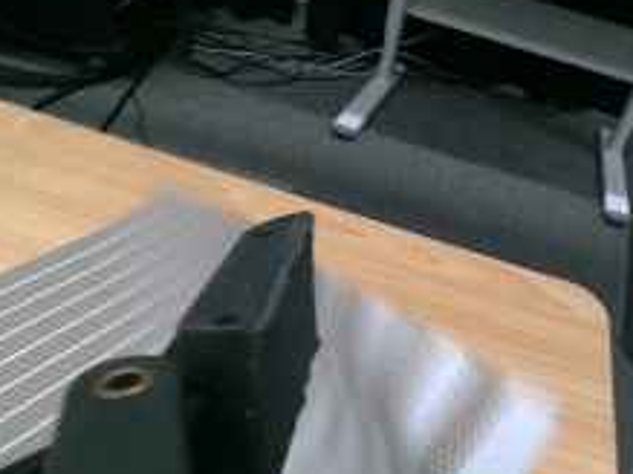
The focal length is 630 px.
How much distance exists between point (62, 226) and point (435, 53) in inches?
72.62

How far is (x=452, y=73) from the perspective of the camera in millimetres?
2040

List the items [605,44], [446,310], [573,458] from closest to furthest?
[573,458], [446,310], [605,44]

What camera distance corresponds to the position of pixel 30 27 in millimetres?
1576

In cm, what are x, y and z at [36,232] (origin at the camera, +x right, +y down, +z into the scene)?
(-14.7, -0.3, 36.3)

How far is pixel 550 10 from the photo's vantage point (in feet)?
5.611

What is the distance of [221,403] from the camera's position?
7.3 cm

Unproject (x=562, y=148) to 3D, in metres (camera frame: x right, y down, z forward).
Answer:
(0.752, -0.270, 1.828)

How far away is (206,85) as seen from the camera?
179.5 cm

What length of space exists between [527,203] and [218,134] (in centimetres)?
80.6

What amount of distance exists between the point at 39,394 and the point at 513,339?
23.2cm

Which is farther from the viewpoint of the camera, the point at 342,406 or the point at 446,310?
the point at 446,310

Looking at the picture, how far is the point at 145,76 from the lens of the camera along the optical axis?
1.772 metres

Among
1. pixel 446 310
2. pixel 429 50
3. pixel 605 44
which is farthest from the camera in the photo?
pixel 429 50

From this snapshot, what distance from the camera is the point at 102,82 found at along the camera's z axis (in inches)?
67.58

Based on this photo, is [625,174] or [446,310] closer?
[446,310]

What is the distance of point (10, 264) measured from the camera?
0.343 m

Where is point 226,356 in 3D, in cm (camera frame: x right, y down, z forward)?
(-0.9, 1.3, 7.2)

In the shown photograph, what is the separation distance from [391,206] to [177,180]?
1.111 m

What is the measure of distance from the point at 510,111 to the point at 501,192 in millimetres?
489

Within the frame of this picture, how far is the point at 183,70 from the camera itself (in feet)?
6.016

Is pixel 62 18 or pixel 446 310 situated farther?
pixel 62 18

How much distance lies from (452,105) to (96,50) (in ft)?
3.290
